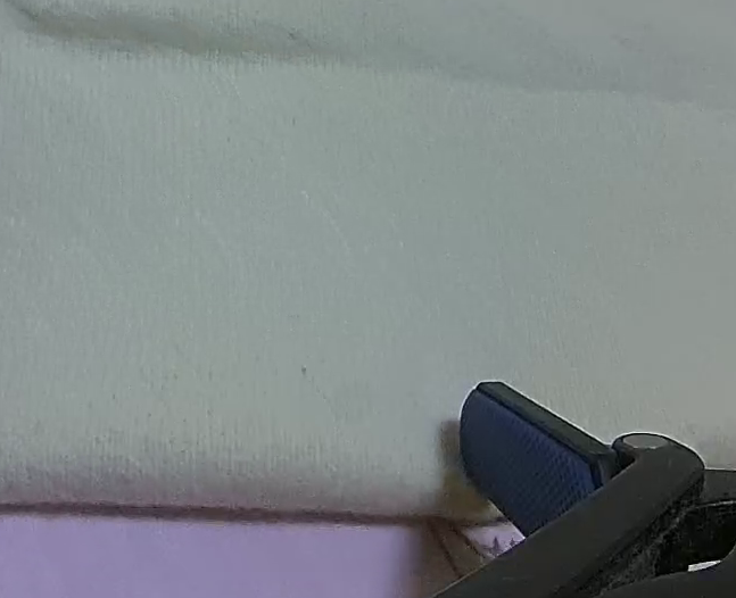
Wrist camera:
Order point x=14, y=511 and point x=582, y=479 by distance to the camera: which is closest? point x=582, y=479
what depth is point x=56, y=597 at 5.1 inches
Could you estimate how far point x=16, y=305 is from the camera? 5.8 inches
Depth check: which is nearer the camera, point x=307, y=422 or point x=323, y=169? point x=307, y=422
How far does point x=307, y=422 sit from point x=323, y=169? 2.3 inches
